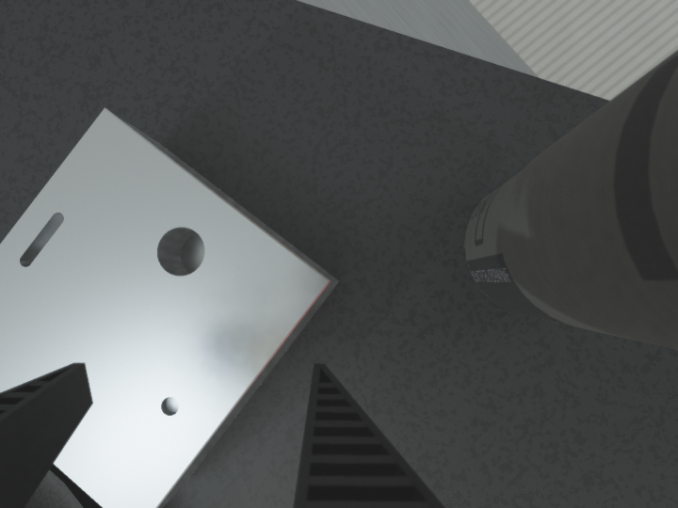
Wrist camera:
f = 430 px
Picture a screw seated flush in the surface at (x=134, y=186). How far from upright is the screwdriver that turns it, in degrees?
0°
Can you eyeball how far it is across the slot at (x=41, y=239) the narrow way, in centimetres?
0.4 centimetres
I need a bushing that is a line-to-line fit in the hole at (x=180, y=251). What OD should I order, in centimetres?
1.6 centimetres
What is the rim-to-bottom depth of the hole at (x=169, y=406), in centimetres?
0.3 centimetres
